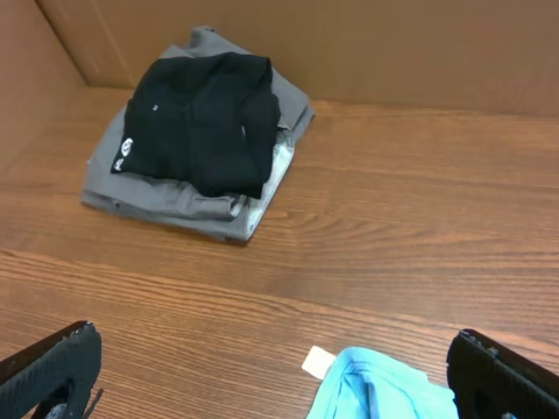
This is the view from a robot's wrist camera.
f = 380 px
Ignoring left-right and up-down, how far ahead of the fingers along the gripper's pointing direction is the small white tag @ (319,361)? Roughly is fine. 20 centimetres
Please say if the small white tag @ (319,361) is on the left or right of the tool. right
